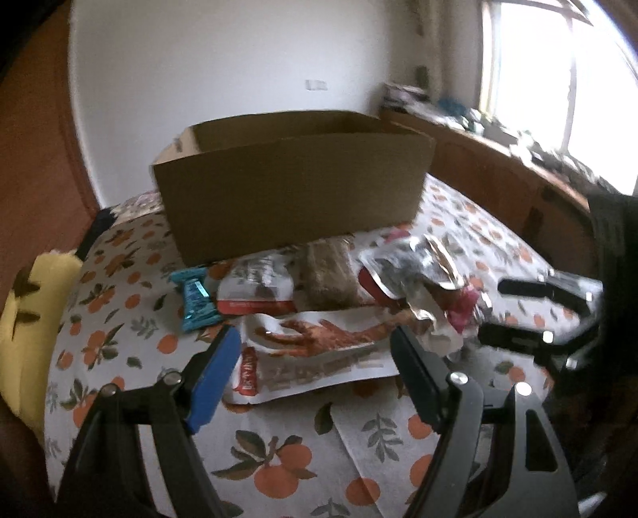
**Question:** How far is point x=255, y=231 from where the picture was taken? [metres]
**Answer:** I'd say 0.252 m.

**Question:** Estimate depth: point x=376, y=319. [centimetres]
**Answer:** The depth is 17.9 cm.

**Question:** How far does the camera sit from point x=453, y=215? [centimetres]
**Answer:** 35.2 cm.

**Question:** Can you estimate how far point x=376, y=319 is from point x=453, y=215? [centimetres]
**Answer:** Looks like 27.7 cm.

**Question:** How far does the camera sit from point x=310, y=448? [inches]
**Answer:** Roughly 5.0 in.

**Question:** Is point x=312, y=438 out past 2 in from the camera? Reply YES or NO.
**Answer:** YES.

